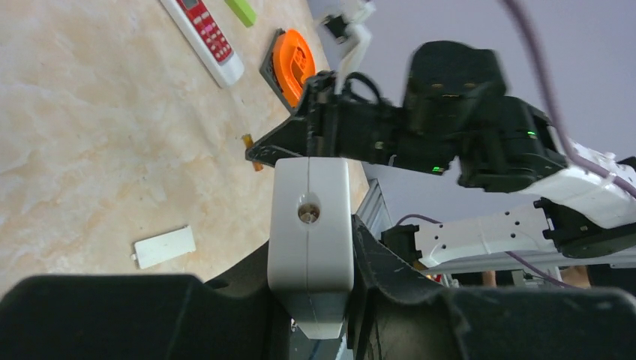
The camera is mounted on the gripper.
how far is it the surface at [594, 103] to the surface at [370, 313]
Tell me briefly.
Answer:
Estimated: 83.0cm.
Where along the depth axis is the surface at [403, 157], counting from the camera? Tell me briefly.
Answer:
I'd say 29.8cm.
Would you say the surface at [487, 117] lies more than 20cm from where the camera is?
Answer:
Yes
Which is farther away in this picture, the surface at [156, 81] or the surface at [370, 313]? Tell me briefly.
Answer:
Looks like the surface at [156, 81].
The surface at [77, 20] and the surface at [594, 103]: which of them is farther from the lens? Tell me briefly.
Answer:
Probably the surface at [594, 103].
